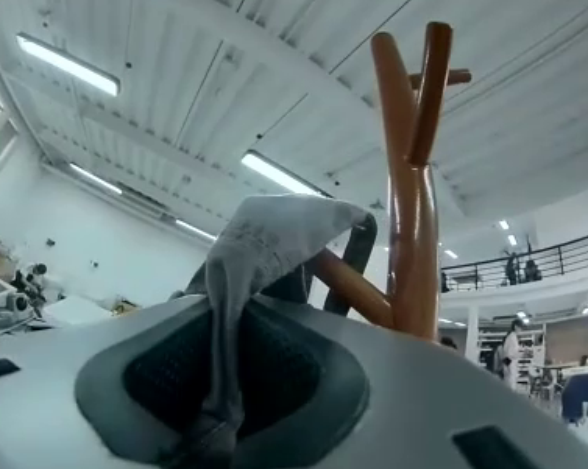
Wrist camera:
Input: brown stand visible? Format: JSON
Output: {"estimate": true}
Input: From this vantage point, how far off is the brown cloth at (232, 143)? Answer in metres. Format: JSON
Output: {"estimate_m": null}
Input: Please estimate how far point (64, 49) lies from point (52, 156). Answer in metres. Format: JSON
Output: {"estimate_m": 3.98}
